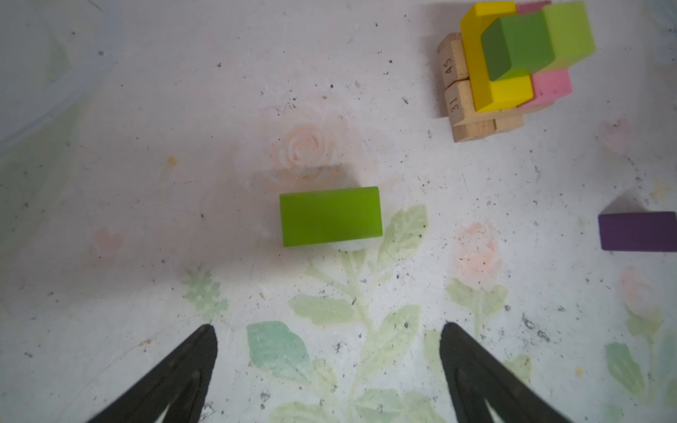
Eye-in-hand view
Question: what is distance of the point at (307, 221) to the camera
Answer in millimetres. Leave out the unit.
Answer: 138

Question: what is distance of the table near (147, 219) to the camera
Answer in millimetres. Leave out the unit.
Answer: 152

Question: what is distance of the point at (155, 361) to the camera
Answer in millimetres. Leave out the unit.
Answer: 148

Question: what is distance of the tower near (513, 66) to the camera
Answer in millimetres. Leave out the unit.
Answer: 132

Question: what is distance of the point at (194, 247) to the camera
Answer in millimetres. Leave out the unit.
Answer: 155

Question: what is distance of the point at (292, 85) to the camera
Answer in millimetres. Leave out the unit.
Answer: 171

